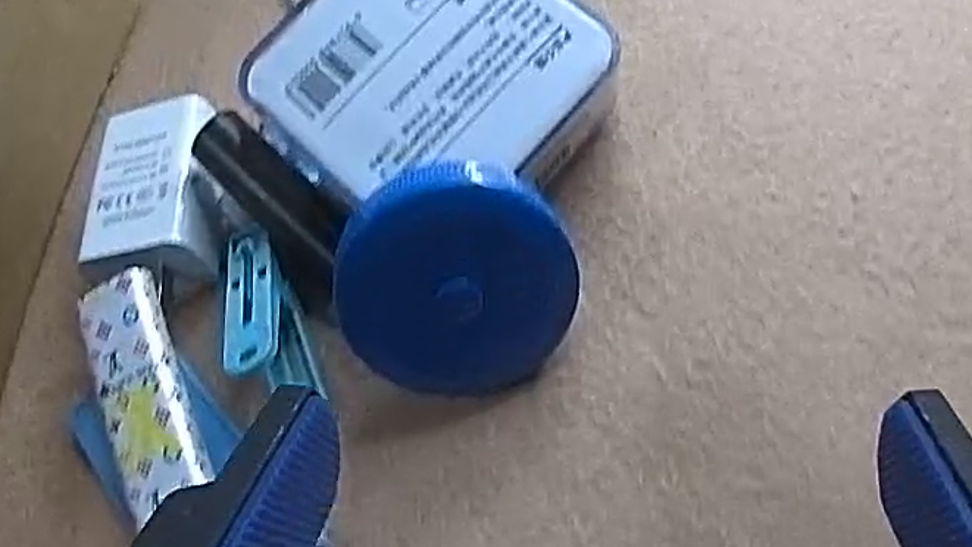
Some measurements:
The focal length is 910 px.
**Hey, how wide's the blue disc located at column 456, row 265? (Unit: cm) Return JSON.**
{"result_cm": 4.9}

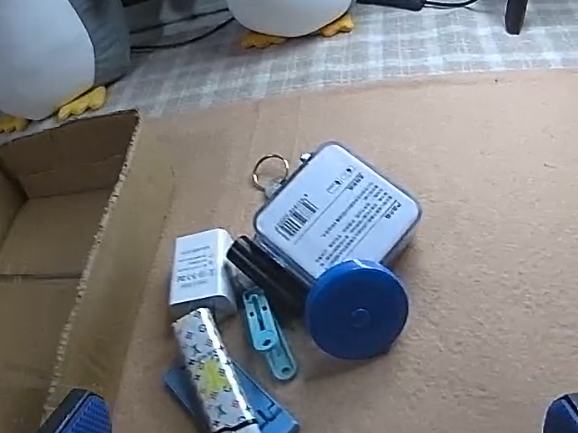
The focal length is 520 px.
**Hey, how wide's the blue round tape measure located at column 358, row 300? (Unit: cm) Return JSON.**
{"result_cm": 5.0}

